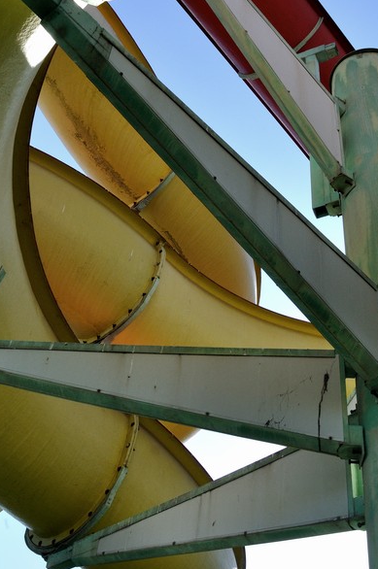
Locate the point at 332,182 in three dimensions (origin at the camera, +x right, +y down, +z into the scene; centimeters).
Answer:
(70, -50, 392)

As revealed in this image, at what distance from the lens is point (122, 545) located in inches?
157

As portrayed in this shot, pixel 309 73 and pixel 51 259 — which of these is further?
pixel 51 259

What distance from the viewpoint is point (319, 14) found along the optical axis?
6.34 metres

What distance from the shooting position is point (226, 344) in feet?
22.4

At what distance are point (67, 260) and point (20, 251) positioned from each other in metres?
2.01

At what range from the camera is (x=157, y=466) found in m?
4.96

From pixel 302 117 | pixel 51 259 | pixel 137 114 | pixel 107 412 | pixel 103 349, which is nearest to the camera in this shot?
pixel 137 114

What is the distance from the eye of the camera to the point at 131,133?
27.2ft

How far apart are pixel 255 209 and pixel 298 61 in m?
2.05

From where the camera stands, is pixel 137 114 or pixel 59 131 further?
pixel 59 131

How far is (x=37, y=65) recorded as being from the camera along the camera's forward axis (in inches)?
130

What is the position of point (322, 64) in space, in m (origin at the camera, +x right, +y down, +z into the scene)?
(1.11, -1.83, 6.63)

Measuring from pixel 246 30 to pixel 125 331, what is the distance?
2.97m

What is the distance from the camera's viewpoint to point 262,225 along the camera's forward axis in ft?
9.03

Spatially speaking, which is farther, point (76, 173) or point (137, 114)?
point (76, 173)

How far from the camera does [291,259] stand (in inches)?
109

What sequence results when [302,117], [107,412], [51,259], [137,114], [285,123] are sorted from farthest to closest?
1. [285,123]
2. [51,259]
3. [107,412]
4. [302,117]
5. [137,114]

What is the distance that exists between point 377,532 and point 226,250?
6.58 m

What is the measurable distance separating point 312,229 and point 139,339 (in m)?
3.84

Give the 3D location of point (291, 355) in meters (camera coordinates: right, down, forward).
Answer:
(0.39, 0.27, 3.10)

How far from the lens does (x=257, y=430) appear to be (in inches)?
114

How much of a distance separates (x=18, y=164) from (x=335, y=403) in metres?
2.02
